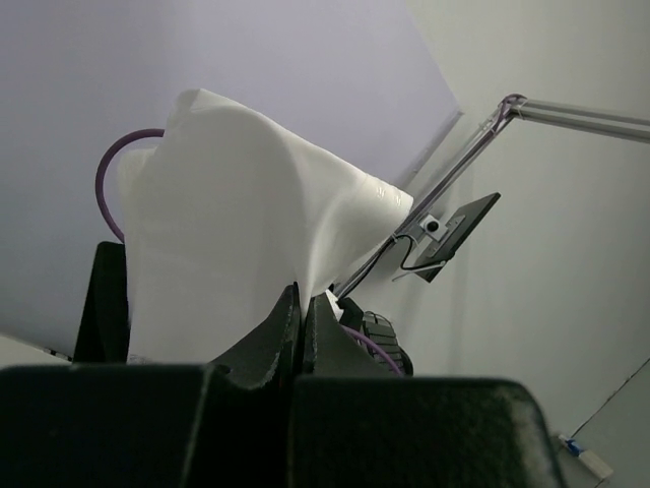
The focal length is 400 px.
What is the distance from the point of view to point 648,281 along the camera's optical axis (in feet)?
5.281

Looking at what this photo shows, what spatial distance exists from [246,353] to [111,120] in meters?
0.634

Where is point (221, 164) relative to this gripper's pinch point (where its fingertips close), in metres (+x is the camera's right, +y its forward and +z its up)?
(-0.041, 0.033, 0.055)

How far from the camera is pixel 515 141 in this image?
101.2cm

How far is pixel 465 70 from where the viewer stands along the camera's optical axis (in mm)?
872

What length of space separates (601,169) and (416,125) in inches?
29.55

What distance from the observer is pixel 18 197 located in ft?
1.940

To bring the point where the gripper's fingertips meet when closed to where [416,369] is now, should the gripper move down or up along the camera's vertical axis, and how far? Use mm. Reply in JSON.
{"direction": "down", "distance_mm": 361}

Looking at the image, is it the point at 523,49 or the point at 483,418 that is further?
the point at 523,49

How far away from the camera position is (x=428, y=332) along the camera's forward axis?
3.865 ft

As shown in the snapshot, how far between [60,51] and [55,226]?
260mm

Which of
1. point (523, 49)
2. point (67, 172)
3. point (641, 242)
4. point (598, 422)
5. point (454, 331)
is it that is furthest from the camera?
point (598, 422)

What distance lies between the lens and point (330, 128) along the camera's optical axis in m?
0.748

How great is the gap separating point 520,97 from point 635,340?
1590 millimetres

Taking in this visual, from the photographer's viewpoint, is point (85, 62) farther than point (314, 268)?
Yes

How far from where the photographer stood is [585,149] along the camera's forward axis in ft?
3.721

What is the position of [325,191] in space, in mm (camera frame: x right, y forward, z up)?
(1, 151, 21)

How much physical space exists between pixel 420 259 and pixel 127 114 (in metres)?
0.585

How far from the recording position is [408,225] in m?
0.855

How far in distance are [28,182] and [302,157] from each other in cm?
61.5

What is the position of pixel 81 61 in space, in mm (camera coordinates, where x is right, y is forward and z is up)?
(-340, 553, 260)

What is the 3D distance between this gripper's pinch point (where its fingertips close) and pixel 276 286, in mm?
18

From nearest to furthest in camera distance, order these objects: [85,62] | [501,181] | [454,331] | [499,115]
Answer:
[85,62] → [499,115] → [501,181] → [454,331]

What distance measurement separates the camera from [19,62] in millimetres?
527

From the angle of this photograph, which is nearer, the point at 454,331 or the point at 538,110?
the point at 538,110

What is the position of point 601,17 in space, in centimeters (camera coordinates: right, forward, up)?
(68.6, 97.0, 56.4)

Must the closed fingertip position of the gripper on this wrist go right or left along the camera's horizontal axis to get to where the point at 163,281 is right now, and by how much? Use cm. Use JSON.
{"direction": "left", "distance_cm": 7.5}
